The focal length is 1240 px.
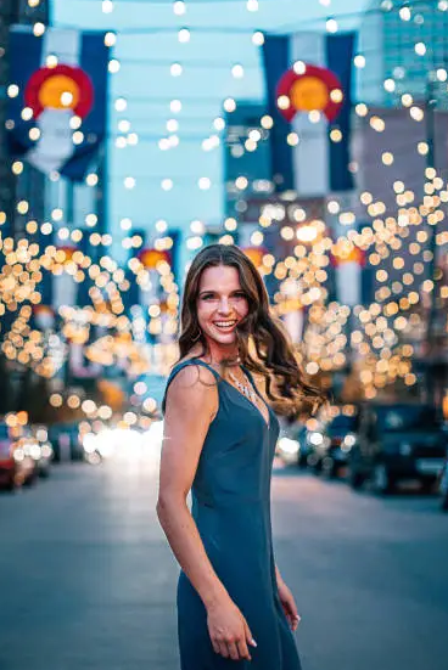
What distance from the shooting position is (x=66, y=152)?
1792cm

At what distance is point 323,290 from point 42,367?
27927 millimetres

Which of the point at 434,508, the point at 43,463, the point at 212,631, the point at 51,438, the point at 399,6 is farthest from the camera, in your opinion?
the point at 51,438

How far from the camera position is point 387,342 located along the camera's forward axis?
2670 inches

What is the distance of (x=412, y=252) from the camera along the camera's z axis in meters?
39.5

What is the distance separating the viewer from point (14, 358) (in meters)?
57.7

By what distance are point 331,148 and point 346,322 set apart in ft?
166

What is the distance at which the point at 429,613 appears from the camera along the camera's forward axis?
32.5 feet

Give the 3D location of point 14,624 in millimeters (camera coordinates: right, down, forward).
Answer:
(-1600, 2208, 9436)

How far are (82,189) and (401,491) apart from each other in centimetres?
1353

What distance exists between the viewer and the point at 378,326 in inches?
2256

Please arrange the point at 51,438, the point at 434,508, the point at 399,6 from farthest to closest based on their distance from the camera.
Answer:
the point at 51,438 > the point at 434,508 > the point at 399,6

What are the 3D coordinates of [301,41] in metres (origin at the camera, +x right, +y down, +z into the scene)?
(1.05, -3.97, 16.77)

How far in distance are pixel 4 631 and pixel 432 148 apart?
1921 cm

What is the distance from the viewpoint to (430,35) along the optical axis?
18487mm

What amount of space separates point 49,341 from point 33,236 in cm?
3872

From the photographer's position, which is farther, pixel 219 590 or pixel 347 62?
pixel 347 62

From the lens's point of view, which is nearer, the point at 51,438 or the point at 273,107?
the point at 273,107

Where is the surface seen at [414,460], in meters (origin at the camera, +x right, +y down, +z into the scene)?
(4.04, 2.66, 26.30)

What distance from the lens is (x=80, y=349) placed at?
64812mm

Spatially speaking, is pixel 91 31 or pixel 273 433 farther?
pixel 91 31

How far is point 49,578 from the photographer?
40.3 feet

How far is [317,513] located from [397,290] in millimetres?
47487
